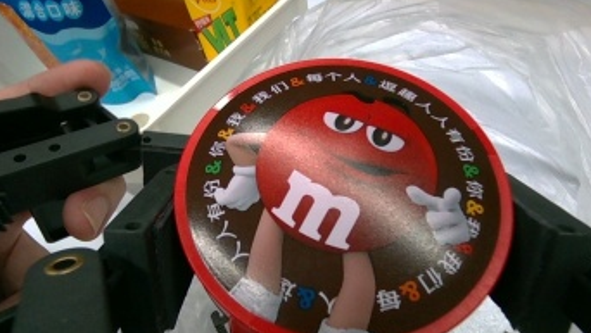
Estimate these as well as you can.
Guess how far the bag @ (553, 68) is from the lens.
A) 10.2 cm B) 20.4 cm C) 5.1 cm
B) 20.4 cm
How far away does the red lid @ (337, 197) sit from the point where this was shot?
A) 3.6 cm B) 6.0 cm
B) 6.0 cm
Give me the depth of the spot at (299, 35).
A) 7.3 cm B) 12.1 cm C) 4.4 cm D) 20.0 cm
D) 20.0 cm
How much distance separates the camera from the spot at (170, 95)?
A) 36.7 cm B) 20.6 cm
A) 36.7 cm
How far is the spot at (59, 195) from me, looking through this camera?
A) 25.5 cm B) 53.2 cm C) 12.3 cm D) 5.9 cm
C) 12.3 cm
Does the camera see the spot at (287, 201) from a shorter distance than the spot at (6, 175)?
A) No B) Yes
B) Yes
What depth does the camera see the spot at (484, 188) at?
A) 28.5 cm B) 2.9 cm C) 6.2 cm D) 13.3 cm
C) 6.2 cm
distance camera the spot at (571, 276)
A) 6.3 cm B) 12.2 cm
A) 6.3 cm
